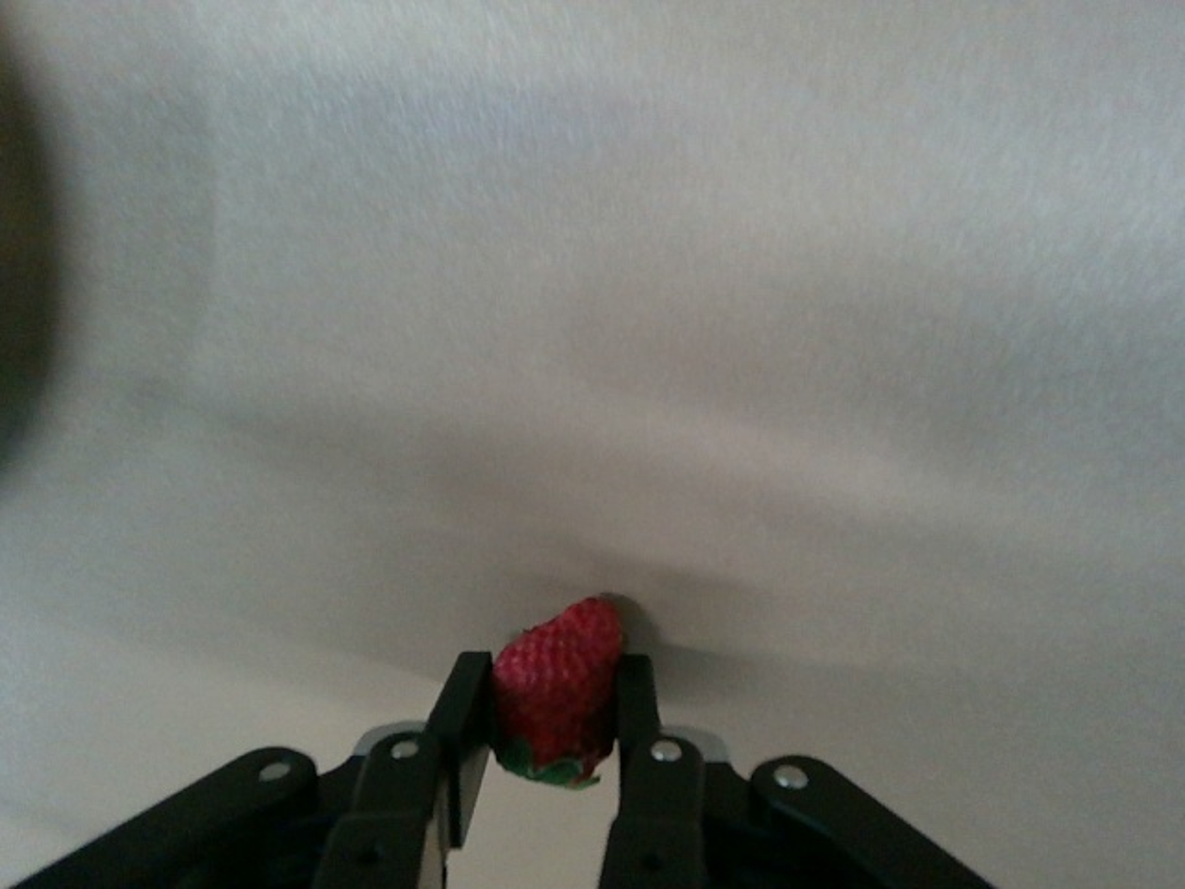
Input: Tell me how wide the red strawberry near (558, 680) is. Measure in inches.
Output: 1.0 inches
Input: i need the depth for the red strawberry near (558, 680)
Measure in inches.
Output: 5.5 inches
